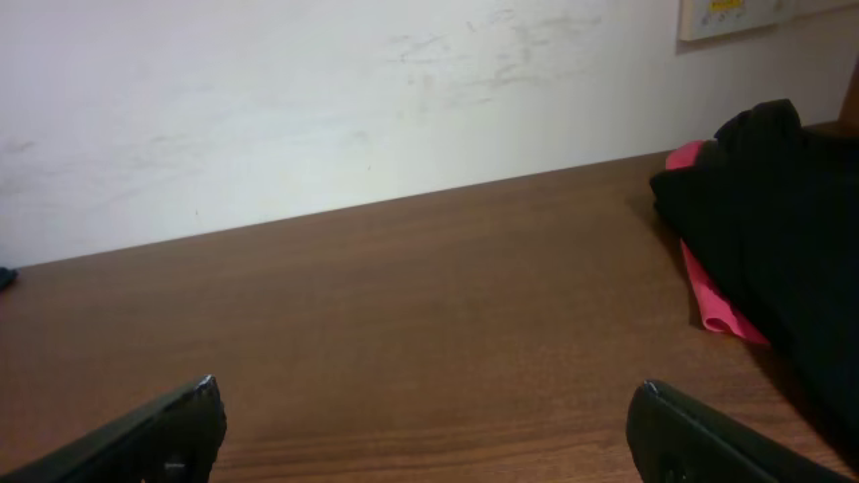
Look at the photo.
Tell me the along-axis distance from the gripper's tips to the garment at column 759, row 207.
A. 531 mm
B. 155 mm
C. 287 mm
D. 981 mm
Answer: C
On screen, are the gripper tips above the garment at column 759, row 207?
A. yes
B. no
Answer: B
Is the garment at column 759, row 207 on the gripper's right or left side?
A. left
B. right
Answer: B
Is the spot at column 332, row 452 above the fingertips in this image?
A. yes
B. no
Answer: B
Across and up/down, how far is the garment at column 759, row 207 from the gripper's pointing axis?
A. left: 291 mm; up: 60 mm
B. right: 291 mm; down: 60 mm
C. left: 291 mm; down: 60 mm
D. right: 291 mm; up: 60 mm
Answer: B
